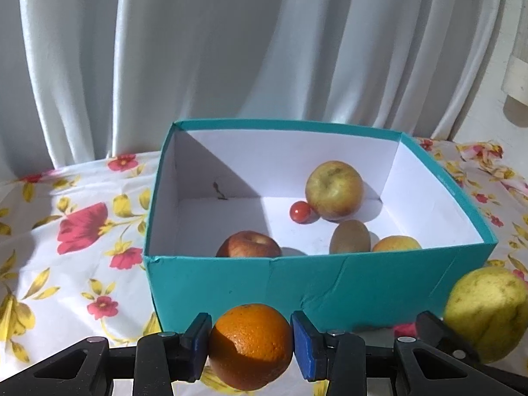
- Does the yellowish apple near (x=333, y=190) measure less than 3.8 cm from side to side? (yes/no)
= no
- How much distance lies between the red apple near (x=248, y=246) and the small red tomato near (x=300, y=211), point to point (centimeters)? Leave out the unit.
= 12.1
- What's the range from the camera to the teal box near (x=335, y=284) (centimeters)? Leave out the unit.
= 21.7
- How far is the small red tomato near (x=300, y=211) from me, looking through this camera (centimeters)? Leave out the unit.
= 37.2
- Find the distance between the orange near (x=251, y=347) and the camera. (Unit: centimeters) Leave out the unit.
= 11.9
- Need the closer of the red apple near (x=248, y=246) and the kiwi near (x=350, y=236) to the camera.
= red apple
